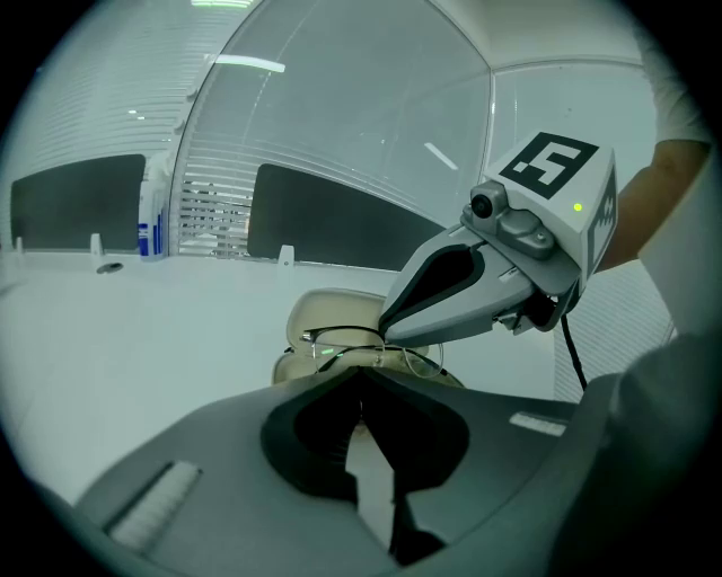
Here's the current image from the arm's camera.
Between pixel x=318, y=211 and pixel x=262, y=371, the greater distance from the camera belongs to pixel x=318, y=211.
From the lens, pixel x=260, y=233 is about 39.3 cm away.
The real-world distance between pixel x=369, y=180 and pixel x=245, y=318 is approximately 53.9 cm.
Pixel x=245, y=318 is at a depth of 20.6 cm.
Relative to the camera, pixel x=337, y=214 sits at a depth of 47.5 cm.
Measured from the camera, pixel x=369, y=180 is 51.8 cm away.
